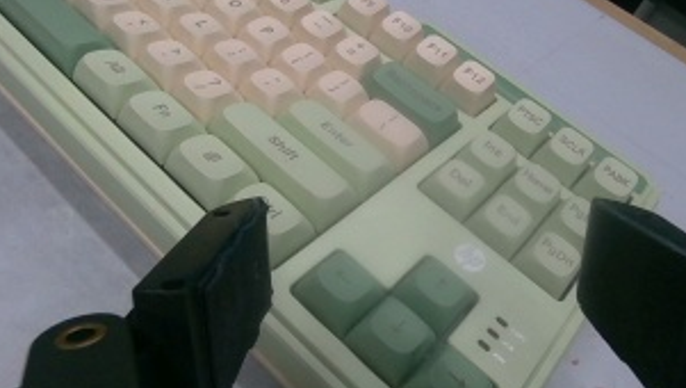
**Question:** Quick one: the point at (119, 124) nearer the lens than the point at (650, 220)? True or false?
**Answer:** False

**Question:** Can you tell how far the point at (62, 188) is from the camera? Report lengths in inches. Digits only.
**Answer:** 6.4

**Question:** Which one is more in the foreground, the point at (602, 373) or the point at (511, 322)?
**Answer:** point at (511, 322)

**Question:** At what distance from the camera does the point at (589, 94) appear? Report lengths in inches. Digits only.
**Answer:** 11.3

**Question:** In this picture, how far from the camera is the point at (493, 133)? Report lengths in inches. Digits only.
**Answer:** 6.9

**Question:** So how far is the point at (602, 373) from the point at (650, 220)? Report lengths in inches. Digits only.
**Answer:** 4.1

